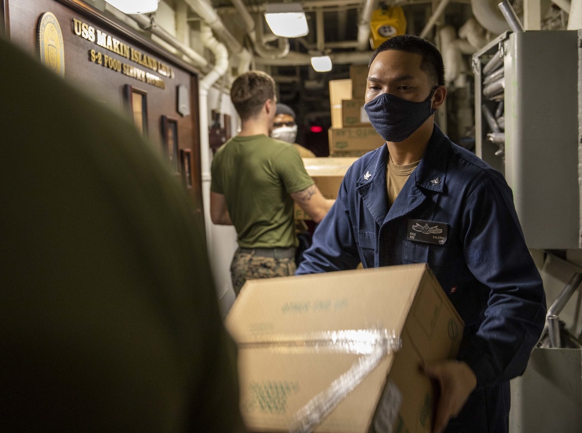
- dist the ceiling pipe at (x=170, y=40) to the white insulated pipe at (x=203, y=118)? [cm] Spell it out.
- Sixty-three centimetres
